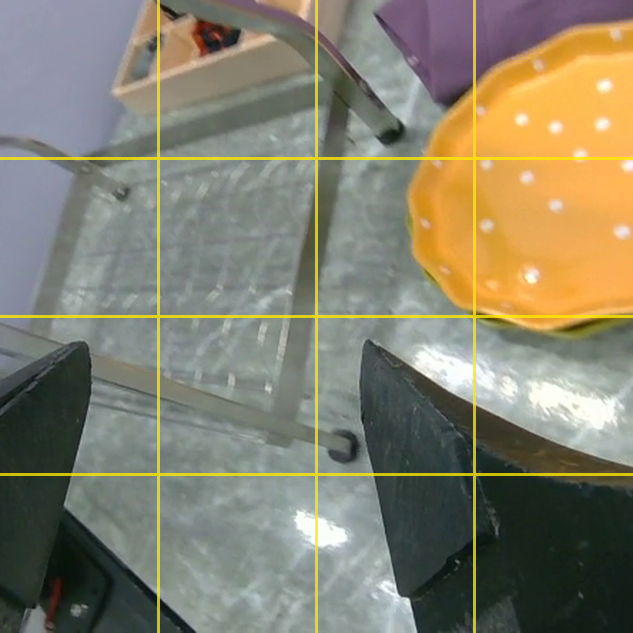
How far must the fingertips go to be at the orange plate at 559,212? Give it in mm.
about 275 millimeters
